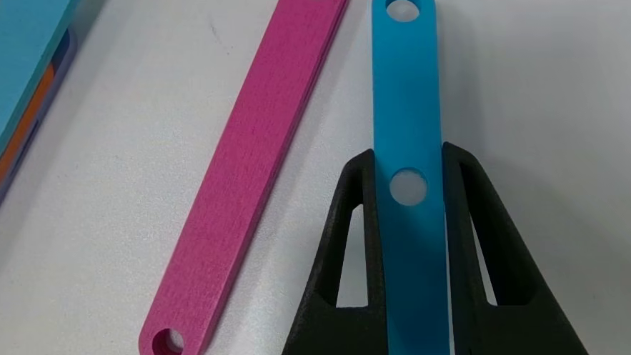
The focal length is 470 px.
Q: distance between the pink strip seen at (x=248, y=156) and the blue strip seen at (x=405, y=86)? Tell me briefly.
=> Approximately 4.9 cm.
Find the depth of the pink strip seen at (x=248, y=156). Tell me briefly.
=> 13.8 cm, roughly.
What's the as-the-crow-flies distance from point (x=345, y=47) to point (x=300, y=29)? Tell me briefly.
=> About 1.4 cm apart.
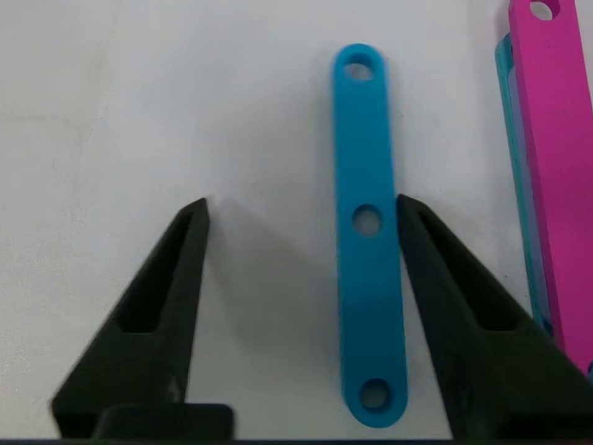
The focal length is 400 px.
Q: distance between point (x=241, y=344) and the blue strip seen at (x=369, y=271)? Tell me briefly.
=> Approximately 4.4 cm.
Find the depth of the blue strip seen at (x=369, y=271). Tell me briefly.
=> 11.9 cm, roughly.
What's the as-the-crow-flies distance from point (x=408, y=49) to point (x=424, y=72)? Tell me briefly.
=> About 1.0 cm apart.
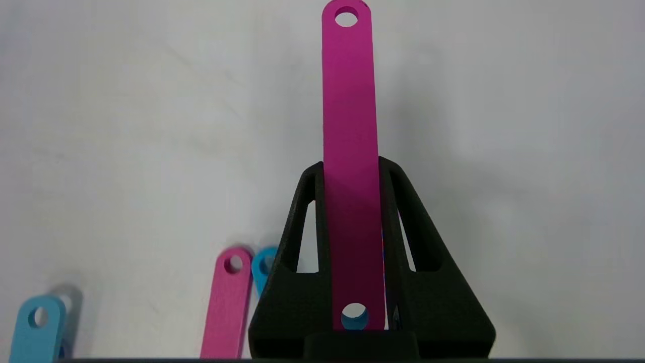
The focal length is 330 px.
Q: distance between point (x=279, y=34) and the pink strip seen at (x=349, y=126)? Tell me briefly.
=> Approximately 10.1 cm.
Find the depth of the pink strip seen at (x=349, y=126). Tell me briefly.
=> 12.4 cm, roughly.
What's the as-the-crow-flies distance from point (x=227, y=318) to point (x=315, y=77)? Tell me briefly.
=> About 13.5 cm apart.
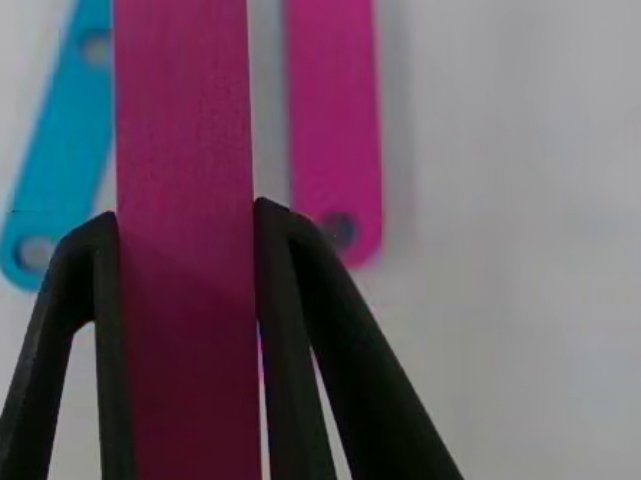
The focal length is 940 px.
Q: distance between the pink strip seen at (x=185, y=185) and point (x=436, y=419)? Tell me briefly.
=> Approximately 10.7 cm.
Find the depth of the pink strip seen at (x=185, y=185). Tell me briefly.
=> 12.9 cm, roughly.
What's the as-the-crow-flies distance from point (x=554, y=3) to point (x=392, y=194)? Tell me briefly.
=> About 6.1 cm apart.
